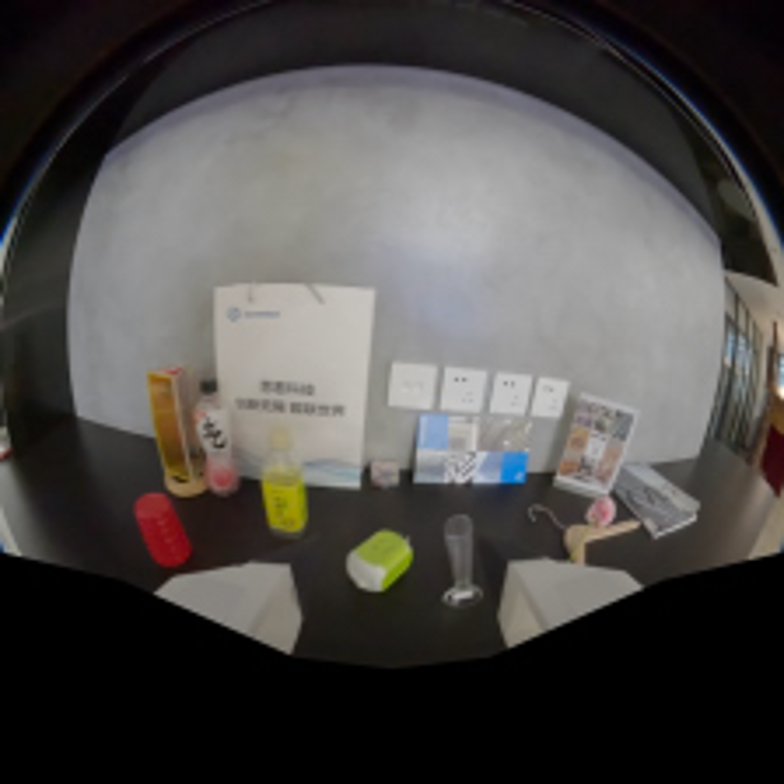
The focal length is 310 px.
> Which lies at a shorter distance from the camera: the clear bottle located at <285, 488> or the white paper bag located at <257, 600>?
white paper bag
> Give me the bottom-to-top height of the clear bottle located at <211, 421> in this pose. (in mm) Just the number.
193
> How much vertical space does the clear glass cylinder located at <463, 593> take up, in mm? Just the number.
35
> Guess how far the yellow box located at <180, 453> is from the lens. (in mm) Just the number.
437
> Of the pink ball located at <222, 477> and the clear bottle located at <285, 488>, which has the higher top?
clear bottle
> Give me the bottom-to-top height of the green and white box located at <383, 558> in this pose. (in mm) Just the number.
54
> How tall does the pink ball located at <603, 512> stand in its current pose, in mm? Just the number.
52
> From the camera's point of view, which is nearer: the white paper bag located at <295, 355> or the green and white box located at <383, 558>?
green and white box
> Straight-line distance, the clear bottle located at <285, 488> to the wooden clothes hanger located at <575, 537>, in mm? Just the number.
475
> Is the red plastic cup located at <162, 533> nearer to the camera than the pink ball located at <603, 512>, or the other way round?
red plastic cup
